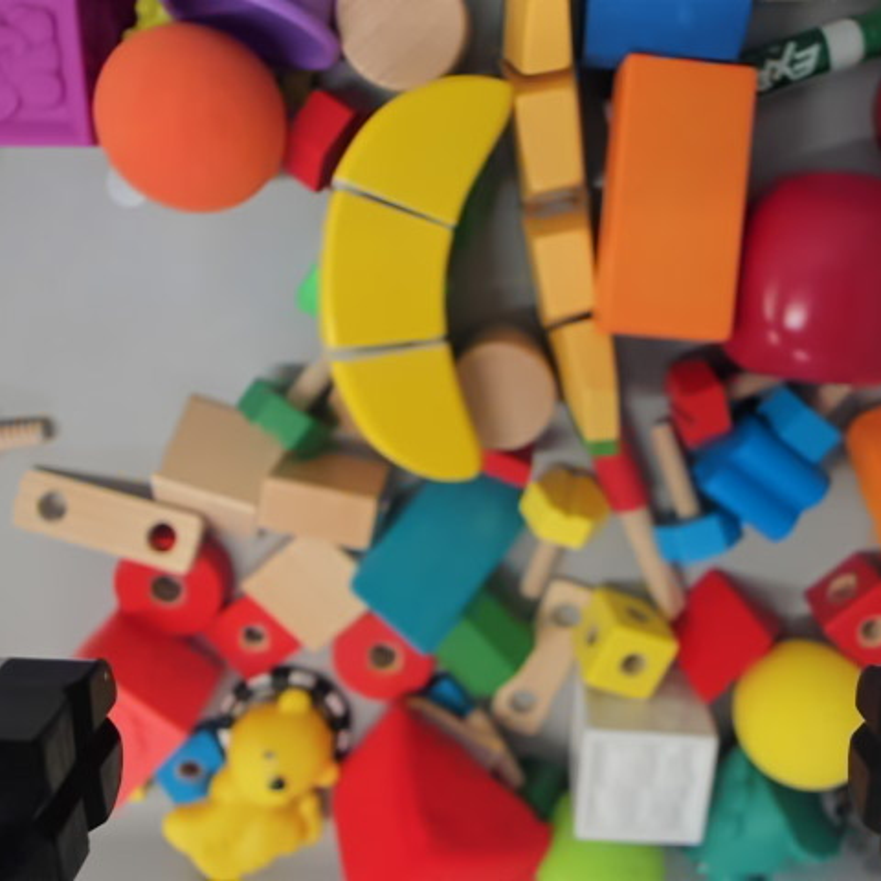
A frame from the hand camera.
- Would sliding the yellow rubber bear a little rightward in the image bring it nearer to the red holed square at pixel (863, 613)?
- yes
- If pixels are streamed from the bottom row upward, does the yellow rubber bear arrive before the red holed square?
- yes
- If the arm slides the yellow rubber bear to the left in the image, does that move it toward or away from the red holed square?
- away from
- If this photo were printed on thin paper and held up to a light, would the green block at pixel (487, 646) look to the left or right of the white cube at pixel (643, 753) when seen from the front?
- left
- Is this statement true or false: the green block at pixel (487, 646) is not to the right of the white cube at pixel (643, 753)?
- true
